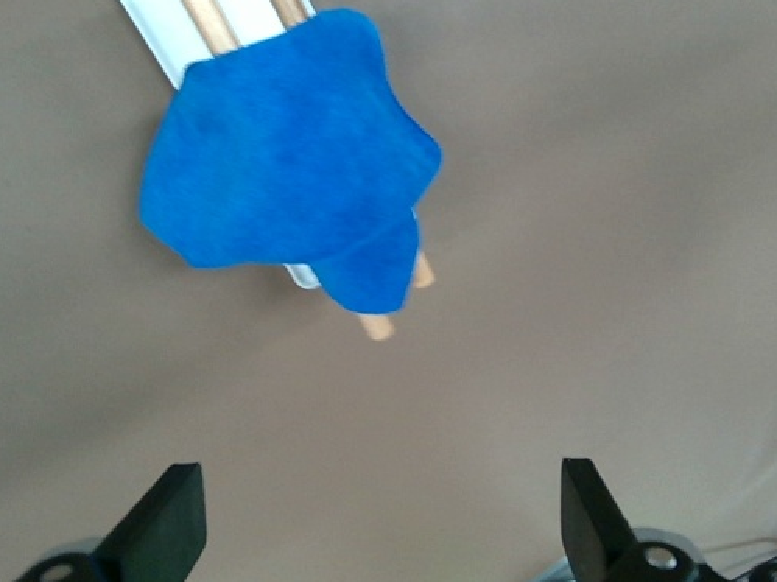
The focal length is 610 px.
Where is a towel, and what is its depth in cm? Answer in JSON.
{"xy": [288, 157], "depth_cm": 29.7}
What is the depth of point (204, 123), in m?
0.313
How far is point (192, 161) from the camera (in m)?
0.334
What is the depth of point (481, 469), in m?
0.570
